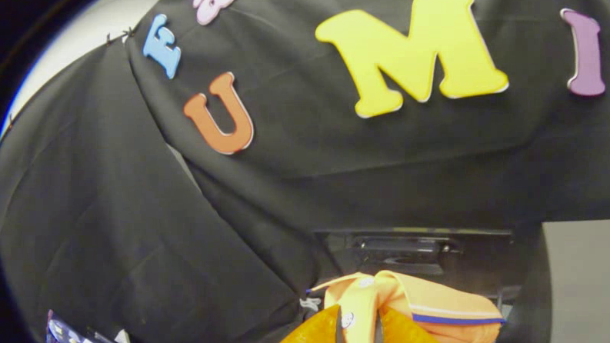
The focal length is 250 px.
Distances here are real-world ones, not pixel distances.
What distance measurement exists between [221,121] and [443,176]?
71.1cm

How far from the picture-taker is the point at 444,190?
0.616 meters

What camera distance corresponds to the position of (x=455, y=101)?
17.85 inches

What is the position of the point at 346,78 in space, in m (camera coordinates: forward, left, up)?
(0.534, -0.083, 0.249)

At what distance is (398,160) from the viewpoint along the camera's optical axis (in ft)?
2.046

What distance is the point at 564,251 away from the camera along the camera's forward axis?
0.160 metres

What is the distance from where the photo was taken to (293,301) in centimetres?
129.5

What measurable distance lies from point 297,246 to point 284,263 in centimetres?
16.4

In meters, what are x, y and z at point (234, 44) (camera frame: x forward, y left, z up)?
(0.584, 0.221, 0.409)

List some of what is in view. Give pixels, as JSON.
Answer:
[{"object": "orange polo shirt", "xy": [417, 301]}]

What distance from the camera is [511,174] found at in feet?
1.589

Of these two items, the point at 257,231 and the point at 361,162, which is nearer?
the point at 361,162

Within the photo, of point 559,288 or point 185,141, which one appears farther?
point 185,141

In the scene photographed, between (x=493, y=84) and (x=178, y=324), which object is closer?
(x=493, y=84)

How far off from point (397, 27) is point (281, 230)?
3.300 feet

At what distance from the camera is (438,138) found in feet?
1.741

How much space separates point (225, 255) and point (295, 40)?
1.031m

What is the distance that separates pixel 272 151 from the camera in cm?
78.9
